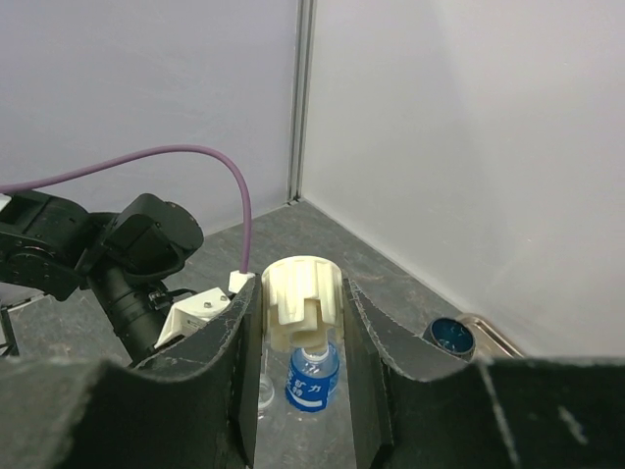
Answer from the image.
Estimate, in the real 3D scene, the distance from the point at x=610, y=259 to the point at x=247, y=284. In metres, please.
About 0.646 metres apart.
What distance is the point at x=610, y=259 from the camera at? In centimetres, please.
Depth: 57.7 centimetres.
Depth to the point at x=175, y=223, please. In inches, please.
Approximately 14.0 inches.
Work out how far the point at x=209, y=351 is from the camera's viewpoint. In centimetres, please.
Roughly 7.7 centimetres from the viewpoint.
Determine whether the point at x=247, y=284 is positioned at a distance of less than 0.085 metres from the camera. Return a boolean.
false
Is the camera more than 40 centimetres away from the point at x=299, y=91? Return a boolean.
true
